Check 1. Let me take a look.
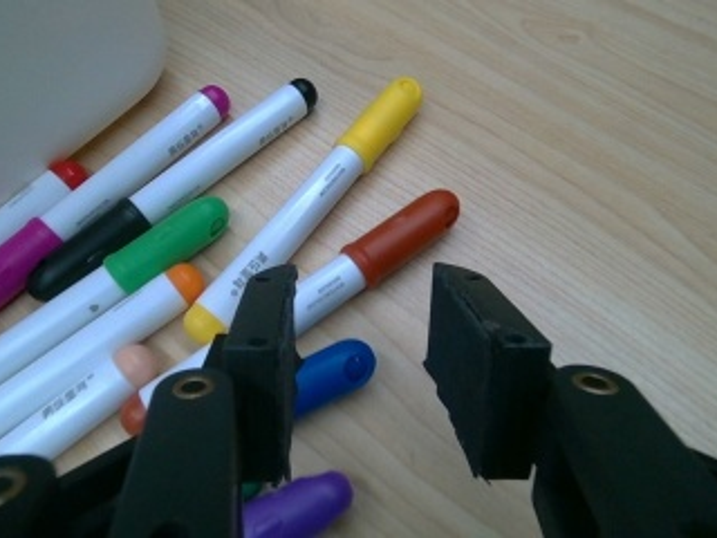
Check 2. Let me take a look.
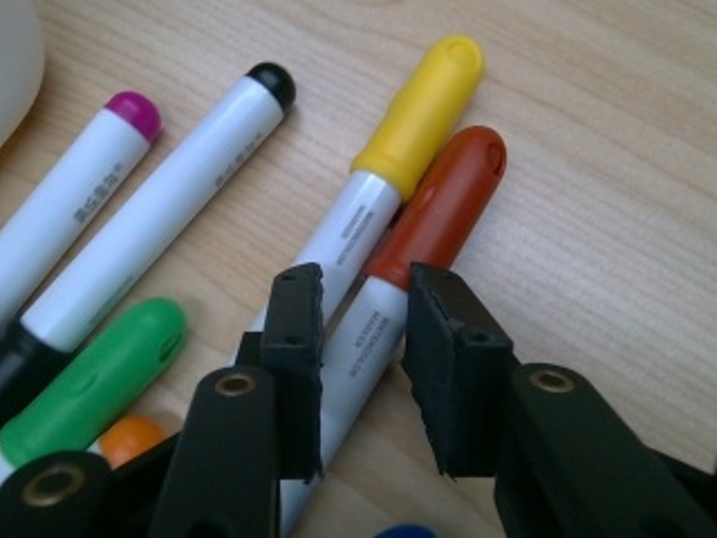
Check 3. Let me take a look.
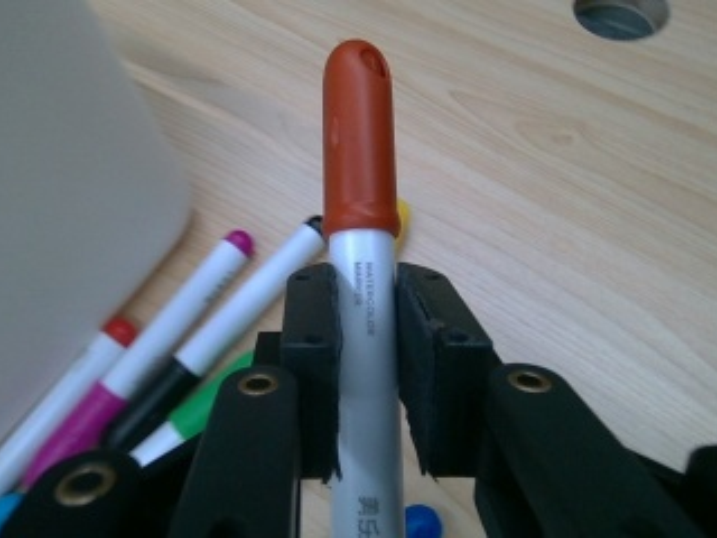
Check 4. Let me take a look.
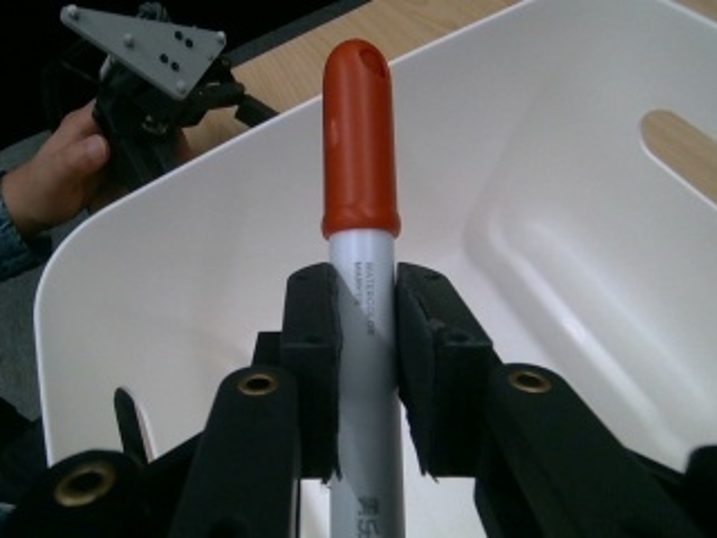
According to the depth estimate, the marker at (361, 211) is 0.10 m from the camera.
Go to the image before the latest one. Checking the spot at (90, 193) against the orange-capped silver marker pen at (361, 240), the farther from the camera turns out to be the spot at (90, 193).
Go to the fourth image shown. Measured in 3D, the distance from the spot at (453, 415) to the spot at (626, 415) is 0.20 m.
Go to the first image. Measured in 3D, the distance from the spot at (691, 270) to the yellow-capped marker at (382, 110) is 0.13 m.
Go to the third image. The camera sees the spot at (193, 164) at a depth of 0.25 m.
